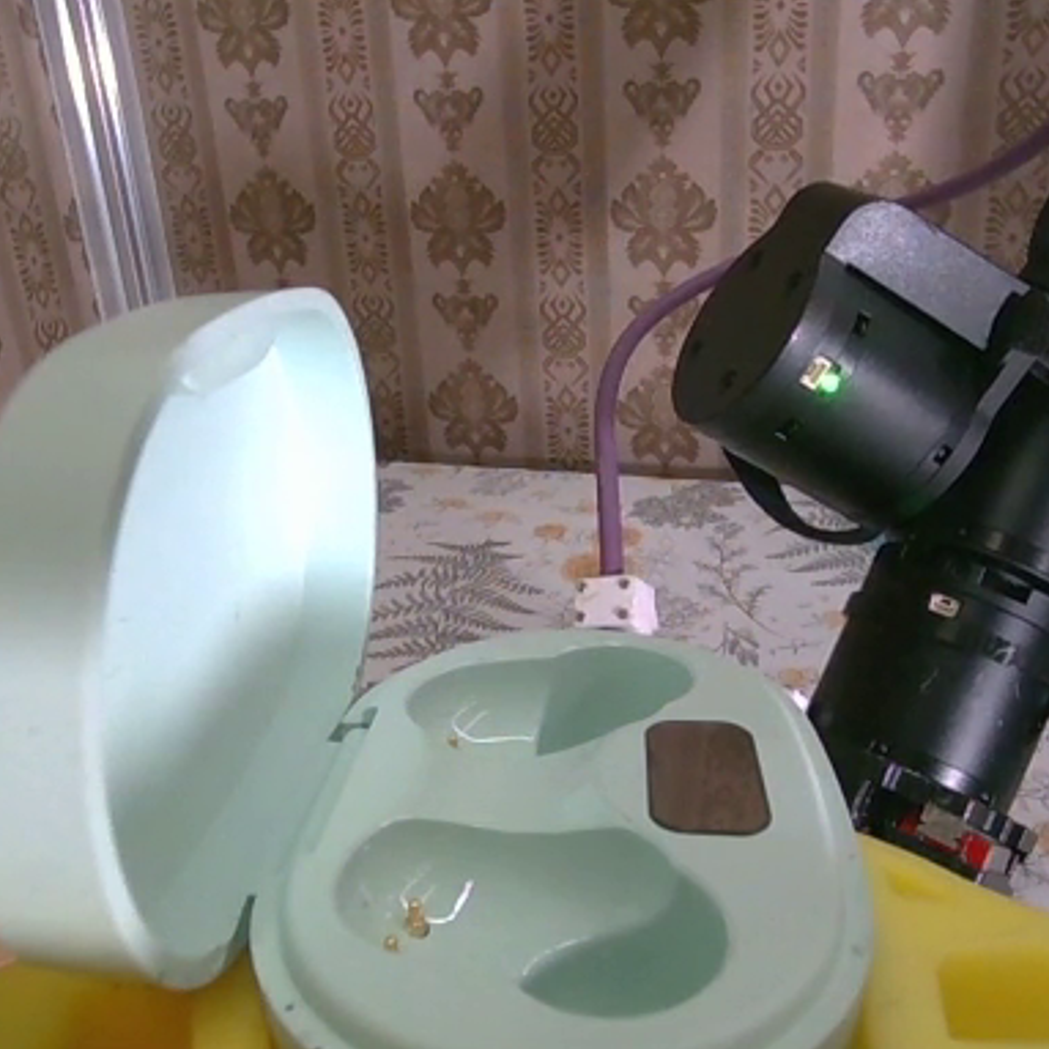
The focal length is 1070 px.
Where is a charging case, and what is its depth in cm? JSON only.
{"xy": [540, 888], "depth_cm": 7.1}
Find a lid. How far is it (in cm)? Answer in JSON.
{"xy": [157, 568], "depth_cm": 7.7}
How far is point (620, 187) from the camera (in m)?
0.685
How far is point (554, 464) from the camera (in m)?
0.779
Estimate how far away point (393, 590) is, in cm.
57.1
